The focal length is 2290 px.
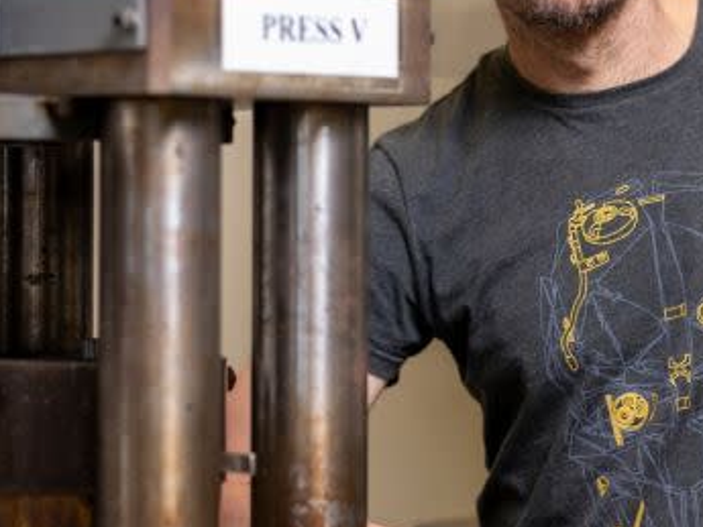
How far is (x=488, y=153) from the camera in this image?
1952mm

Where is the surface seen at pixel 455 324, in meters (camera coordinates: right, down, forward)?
(0.09, 0.05, 1.96)

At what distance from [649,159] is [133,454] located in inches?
31.2

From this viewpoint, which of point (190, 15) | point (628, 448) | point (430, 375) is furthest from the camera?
point (430, 375)

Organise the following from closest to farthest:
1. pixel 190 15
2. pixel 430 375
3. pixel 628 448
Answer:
pixel 190 15, pixel 628 448, pixel 430 375

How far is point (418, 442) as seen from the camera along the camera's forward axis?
305cm

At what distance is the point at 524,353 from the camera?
6.17 ft

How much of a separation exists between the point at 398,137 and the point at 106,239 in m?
0.83

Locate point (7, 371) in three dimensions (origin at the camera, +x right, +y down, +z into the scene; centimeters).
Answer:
(-20, 6, 130)

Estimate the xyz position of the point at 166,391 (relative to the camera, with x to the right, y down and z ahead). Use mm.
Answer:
(-96, 67, 1193)

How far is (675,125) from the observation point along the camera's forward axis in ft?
6.18

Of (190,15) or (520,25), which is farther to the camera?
(520,25)

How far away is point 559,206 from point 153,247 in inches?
29.7

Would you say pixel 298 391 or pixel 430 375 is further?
pixel 430 375

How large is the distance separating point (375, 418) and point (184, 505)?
1.83 metres

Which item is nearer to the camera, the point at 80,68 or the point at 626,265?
the point at 80,68

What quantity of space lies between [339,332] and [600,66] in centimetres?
72

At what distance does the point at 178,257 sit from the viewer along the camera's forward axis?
47.0 inches

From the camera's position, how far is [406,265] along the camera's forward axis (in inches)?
76.6

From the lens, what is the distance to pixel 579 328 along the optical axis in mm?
1859

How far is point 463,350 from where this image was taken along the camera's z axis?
1970 mm

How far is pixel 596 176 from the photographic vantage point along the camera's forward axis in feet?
6.20

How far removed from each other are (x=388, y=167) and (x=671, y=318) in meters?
0.30
